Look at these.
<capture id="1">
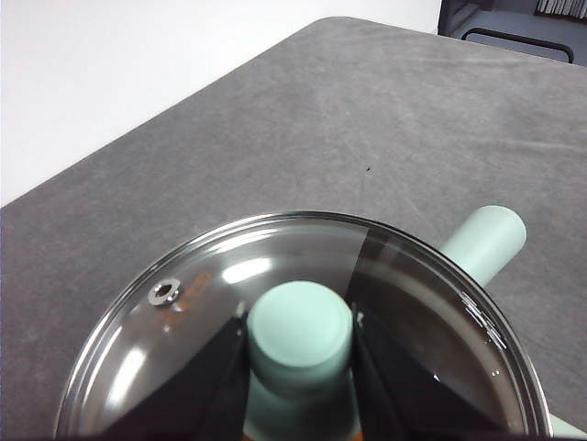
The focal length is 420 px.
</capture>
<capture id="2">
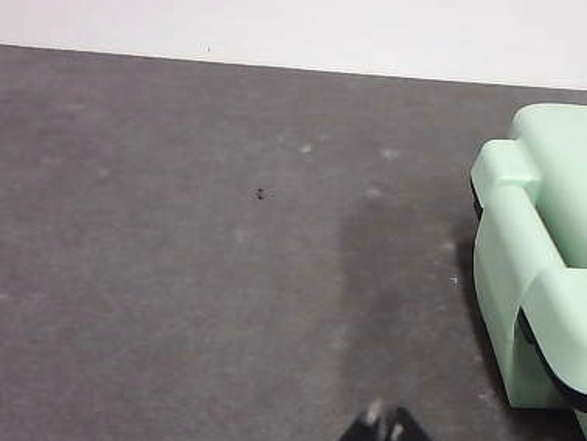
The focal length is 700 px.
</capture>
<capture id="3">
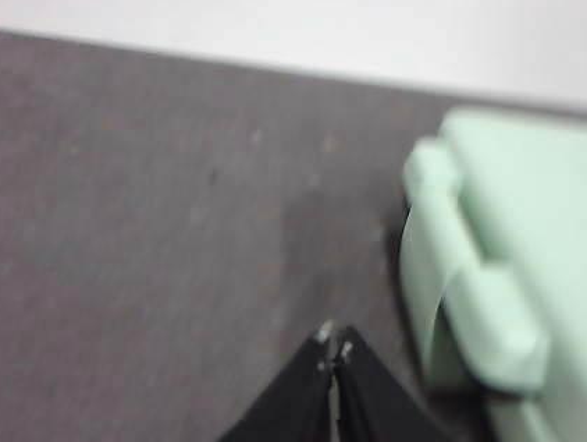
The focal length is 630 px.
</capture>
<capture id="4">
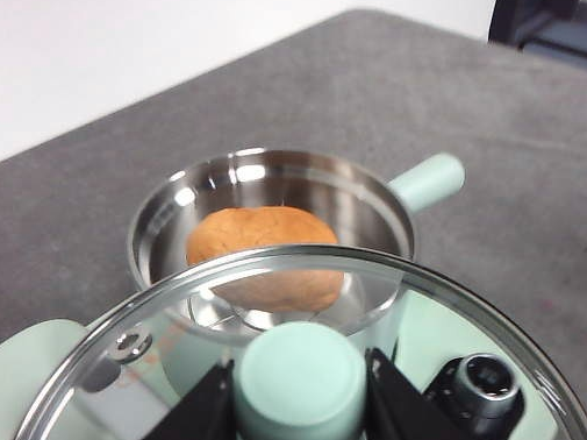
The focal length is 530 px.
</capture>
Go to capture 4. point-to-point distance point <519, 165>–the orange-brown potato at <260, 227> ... 38.2 centimeters.
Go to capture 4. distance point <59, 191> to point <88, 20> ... 19.7 centimeters.
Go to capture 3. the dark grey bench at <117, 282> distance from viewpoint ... 34.7 centimeters.
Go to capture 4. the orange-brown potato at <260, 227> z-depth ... 31.4 centimeters.
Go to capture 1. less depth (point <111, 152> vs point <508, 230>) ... Point <508, 230>.
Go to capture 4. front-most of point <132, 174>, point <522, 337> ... Point <522, 337>.
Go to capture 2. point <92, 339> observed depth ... 32.8 centimeters.
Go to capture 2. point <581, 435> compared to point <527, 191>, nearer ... Point <581, 435>.
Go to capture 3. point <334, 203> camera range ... 45.1 centimeters.
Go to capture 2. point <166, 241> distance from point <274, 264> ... 6.3 centimeters.
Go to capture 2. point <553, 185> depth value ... 30.7 centimeters.
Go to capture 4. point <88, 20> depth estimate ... 59.5 centimeters.
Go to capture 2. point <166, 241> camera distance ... 40.7 centimeters.
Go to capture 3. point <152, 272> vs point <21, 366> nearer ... Point <21, 366>.
